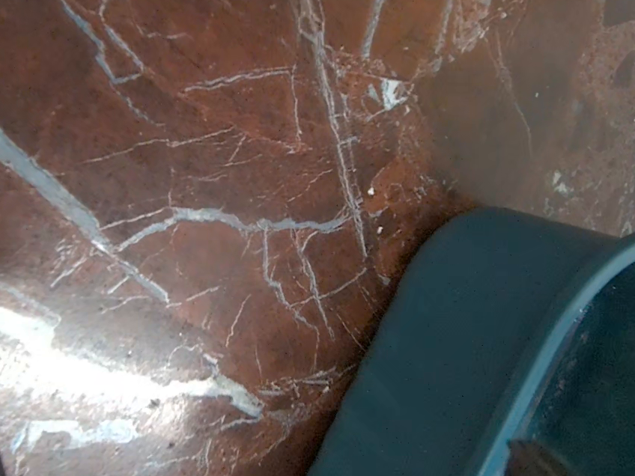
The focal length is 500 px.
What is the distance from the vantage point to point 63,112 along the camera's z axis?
0.382 feet

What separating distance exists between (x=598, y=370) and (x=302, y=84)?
224 millimetres

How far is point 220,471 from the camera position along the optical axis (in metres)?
0.185

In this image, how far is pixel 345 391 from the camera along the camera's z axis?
0.208m

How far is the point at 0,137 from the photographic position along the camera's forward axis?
110 millimetres

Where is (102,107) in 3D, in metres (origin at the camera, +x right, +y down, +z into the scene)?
(-0.056, -0.031, 0.121)

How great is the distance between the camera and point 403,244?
0.200 m

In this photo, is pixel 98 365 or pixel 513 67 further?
pixel 513 67

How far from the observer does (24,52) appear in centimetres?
10.7

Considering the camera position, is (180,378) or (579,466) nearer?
(180,378)

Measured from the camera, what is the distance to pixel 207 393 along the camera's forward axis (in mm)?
170

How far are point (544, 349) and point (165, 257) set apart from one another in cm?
10.8

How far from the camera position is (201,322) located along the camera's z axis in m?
0.160

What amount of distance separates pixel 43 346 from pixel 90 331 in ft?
0.041

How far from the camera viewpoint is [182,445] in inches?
6.76

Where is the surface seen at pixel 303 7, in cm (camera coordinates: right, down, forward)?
(-0.5, -6.4, 14.4)

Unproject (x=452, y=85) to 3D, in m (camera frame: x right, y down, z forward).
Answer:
(0.048, -0.053, 0.187)

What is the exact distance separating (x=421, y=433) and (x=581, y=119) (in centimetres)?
15.3

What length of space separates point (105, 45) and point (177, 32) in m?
0.019

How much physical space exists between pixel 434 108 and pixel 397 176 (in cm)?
2.6

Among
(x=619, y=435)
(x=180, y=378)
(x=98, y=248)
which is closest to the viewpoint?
(x=98, y=248)

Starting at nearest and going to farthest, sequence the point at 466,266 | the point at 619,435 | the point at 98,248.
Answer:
the point at 98,248 < the point at 466,266 < the point at 619,435

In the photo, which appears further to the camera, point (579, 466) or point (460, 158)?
point (579, 466)
